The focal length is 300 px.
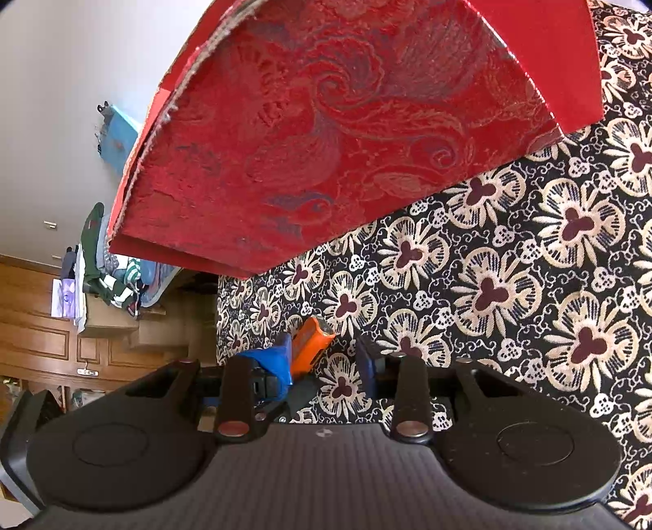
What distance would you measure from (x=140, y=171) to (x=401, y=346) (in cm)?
14.5

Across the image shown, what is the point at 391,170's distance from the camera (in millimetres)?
124

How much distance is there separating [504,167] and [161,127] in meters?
0.144

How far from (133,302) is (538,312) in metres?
0.819

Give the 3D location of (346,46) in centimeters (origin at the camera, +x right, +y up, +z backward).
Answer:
(0.6, 5.9, -6.6)

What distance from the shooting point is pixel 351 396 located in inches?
6.33

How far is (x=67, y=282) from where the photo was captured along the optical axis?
0.830 m

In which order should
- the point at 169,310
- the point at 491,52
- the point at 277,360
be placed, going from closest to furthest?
the point at 491,52 → the point at 277,360 → the point at 169,310

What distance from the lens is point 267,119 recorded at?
9.1cm

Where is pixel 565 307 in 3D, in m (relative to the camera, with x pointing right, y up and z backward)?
(0.094, -0.016, -0.090)

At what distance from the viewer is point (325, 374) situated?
0.178 metres

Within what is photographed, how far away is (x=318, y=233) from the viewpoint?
0.598ft

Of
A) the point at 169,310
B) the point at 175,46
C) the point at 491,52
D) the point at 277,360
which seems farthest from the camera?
the point at 169,310

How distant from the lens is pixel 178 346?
3.511 ft

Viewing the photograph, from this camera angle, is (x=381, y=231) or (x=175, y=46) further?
(x=175, y=46)

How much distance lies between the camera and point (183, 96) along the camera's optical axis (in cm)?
7.4

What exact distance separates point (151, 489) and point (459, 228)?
14.7 cm

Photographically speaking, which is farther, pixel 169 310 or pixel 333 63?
pixel 169 310

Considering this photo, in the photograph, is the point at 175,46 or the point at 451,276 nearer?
the point at 451,276

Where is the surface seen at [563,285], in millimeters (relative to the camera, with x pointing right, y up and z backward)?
(95, -8, -93)

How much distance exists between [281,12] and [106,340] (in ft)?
8.211

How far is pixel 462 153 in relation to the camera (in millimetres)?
112

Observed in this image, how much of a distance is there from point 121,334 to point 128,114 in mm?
839
